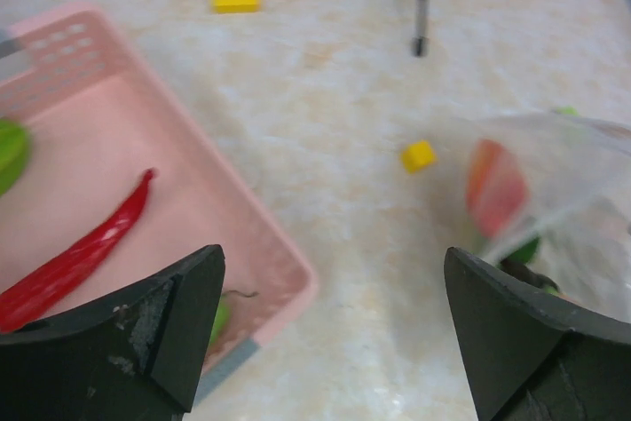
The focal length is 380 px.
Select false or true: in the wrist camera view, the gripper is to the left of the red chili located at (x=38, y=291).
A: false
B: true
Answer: A
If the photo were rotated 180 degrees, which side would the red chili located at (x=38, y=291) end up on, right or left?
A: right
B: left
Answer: A
